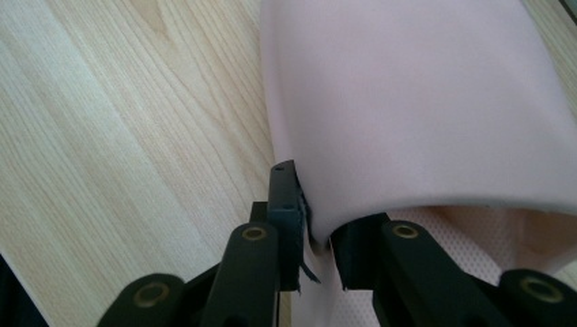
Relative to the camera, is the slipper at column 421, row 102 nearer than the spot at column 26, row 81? yes
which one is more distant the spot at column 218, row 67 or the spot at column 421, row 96 the spot at column 218, row 67
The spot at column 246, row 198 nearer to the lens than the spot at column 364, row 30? no
